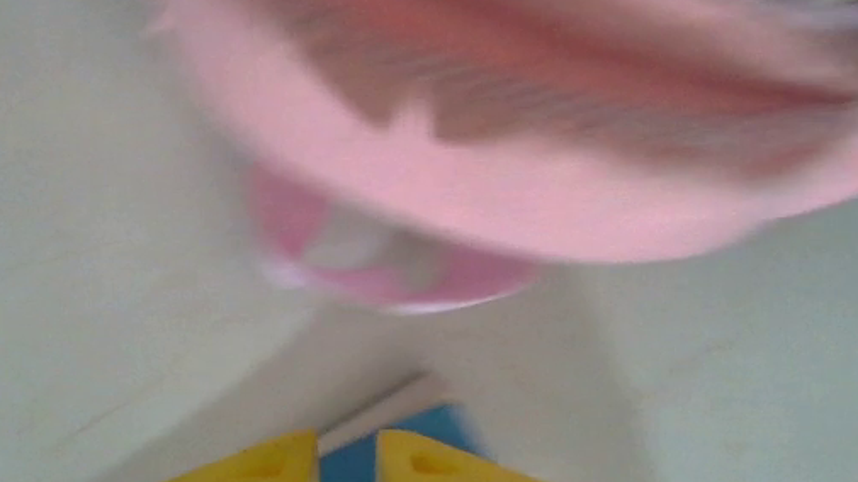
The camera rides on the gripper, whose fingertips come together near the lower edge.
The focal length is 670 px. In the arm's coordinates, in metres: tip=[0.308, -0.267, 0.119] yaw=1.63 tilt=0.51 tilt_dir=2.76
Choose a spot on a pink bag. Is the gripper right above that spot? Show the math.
Pink bag: at (627, 168)
Where the gripper would land: (266, 343)
Error right in the picture ≈ 0.056 m
Error up in the picture ≈ 0.043 m
Picture right, in the arm's axes = (cos(yaw), sin(yaw)) = (cos(1.63), sin(1.63)) = (-0.059, 0.998)
Picture up, in the arm's axes = (-sin(yaw), cos(yaw)) = (-0.998, -0.059)
Move = error right × picture right + error up × picture up = 0.056 × (-0.059, 0.998) + 0.043 × (-0.998, -0.059) = (-0.046, 0.053) m
New position = tip + move = (0.308, -0.267) + (-0.046, 0.053) = (0.262, -0.214) m
Distance to move = √((-0.046)² + 0.053²) = 0.070 m
Lined up (within 0.02 m)? 0.070 ≥ 0.02, so no
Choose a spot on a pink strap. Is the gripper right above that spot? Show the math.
Pink strap: at (291, 211)
Where the gripper would land: (266, 343)
Error right in the picture ≈ 0.007 m
Error up in the picture ≈ 0.038 m
Picture right, in the arm's axes = (cos(yaw), sin(yaw)) = (cos(1.63), sin(1.63)) = (-0.059, 0.998)
Picture up, in the arm's axes = (-sin(yaw), cos(yaw)) = (-0.998, -0.059)
Move = error right × picture right + error up × picture up = 0.007 × (-0.059, 0.998) + 0.038 × (-0.998, -0.059) = (-0.038, 0.005) m
New position = tip + move = (0.308, -0.267) + (-0.038, 0.005) = (0.270, -0.262) m
Distance to move = √((-0.038)² + 0.005²) = 0.038 m
Lined up (within 0.02 m)? 0.038 ≥ 0.02, so no
